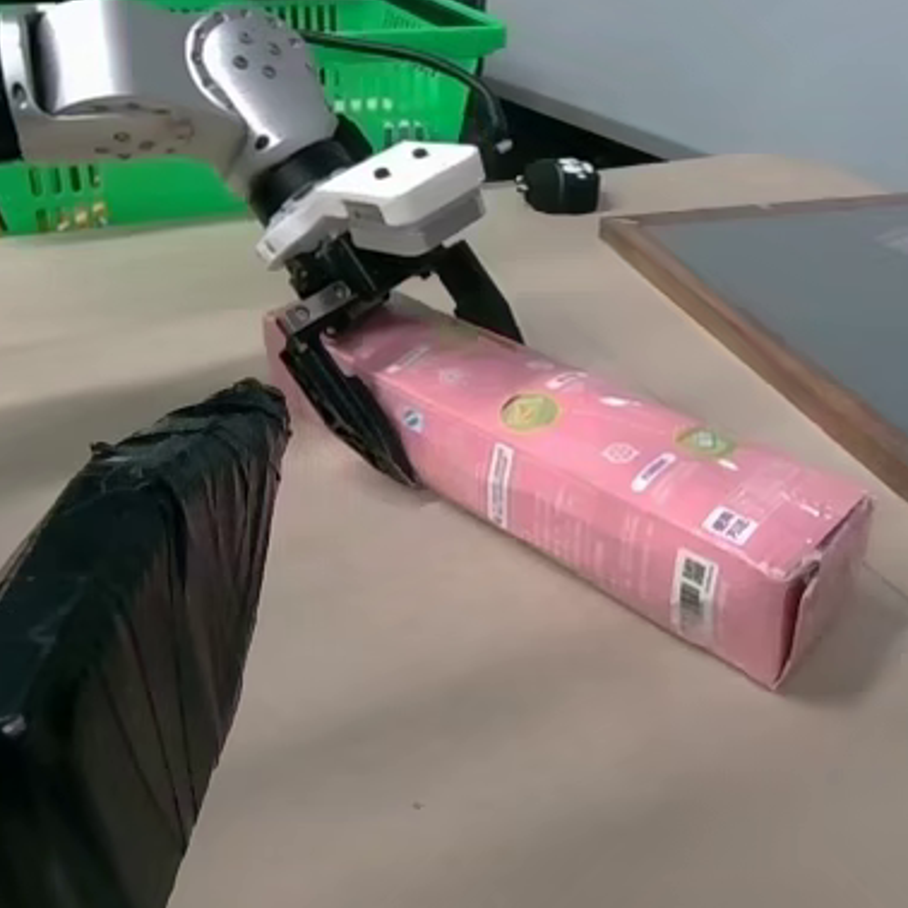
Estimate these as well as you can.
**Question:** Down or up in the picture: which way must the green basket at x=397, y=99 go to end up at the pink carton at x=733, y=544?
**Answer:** down

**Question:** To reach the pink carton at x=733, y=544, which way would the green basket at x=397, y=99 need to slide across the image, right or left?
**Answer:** right

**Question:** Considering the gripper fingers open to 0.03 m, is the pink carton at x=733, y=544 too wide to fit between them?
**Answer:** Yes

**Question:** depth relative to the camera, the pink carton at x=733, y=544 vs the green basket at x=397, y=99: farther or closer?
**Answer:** closer

